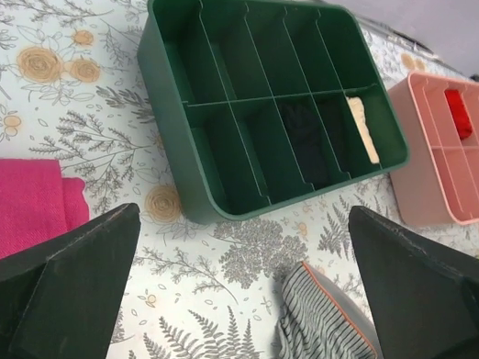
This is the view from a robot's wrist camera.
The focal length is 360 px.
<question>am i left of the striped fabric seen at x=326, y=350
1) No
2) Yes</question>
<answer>2</answer>
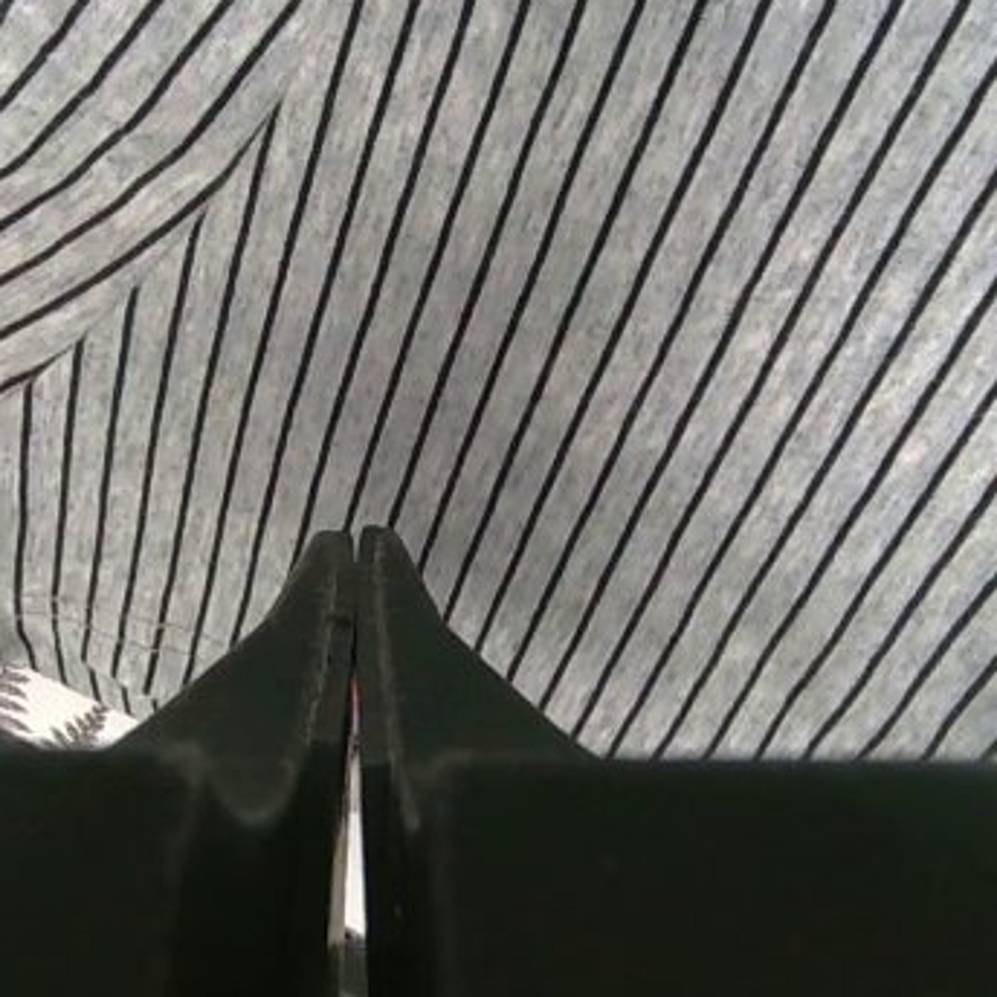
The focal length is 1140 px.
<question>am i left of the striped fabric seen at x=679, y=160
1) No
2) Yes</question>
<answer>2</answer>
